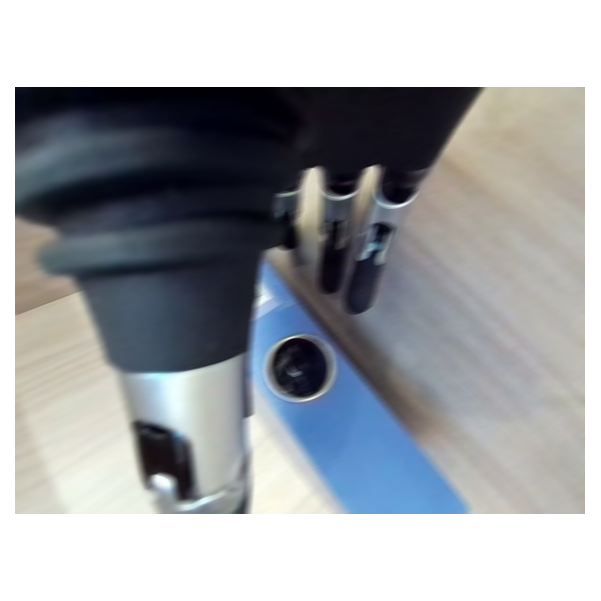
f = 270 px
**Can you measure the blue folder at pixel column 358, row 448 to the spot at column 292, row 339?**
5.3 centimetres.

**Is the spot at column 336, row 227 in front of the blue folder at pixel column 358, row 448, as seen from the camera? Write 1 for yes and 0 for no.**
0

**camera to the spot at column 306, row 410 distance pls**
11.2 centimetres.

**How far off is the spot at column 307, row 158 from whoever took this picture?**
6.9 centimetres.

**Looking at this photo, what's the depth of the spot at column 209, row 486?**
6.5 centimetres.

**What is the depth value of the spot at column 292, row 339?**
12.5 centimetres.

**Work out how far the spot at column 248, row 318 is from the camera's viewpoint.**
6.5 centimetres.

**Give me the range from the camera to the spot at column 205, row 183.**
4.8 centimetres.

